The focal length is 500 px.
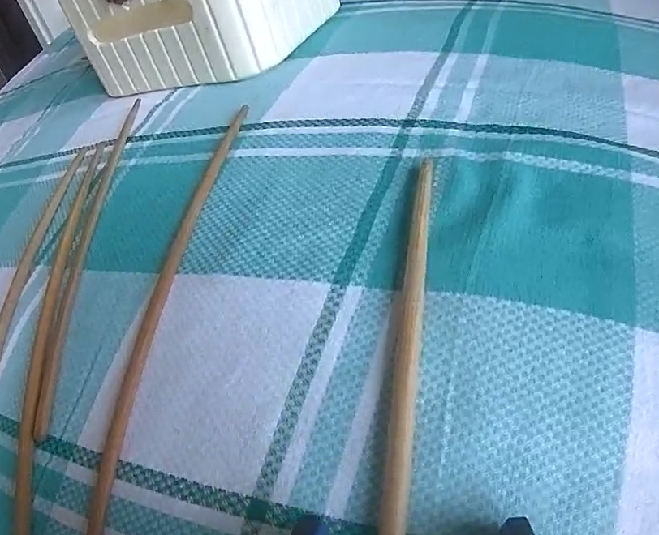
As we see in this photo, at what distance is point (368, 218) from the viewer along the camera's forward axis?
190mm

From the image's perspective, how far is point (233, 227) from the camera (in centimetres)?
20.6

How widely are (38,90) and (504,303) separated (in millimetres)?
532

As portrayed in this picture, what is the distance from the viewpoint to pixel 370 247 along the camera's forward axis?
7.10 inches

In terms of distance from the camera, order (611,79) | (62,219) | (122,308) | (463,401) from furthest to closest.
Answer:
(62,219)
(611,79)
(122,308)
(463,401)

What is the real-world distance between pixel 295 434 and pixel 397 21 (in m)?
0.282

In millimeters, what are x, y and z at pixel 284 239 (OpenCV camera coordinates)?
(-17, -11, 193)

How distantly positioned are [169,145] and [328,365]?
179mm

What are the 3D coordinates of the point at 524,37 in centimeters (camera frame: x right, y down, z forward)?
(10.9, -14.8, 26.8)

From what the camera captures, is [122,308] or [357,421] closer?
[357,421]

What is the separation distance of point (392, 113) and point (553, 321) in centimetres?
13.4

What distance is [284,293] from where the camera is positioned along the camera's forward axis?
0.578 feet

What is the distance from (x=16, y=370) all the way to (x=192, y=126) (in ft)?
0.525

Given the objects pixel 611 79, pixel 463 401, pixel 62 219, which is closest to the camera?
pixel 463 401

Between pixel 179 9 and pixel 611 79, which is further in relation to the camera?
pixel 179 9

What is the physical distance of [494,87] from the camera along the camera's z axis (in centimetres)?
23.3

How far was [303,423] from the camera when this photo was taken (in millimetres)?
143

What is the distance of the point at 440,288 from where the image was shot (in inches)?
6.31

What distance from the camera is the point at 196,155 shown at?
0.252 m

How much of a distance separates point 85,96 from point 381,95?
27.7cm

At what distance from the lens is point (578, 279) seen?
0.494 feet

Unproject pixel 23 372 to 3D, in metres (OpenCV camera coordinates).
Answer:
(-0.139, 0.036, 0.191)

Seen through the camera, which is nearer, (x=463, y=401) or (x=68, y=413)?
(x=463, y=401)
